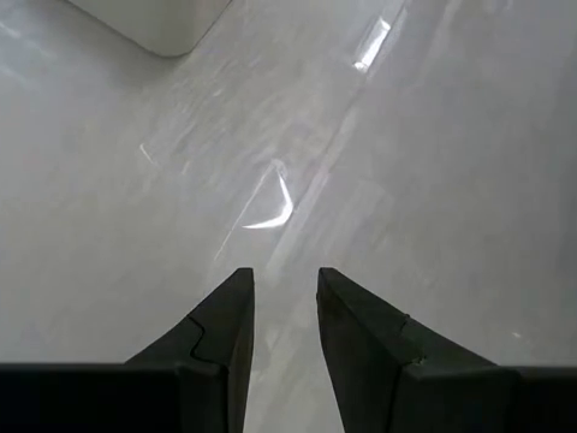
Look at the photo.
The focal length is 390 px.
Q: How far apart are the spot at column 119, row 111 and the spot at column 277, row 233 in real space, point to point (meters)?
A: 0.135 meters.
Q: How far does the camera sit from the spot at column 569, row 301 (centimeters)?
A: 30.9 centimeters.
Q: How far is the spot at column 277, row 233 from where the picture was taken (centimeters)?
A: 26.3 centimeters.
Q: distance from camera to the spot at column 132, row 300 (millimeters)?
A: 229 millimeters.
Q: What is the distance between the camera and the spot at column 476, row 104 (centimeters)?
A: 33.3 centimeters.
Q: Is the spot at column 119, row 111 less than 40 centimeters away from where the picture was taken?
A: Yes.
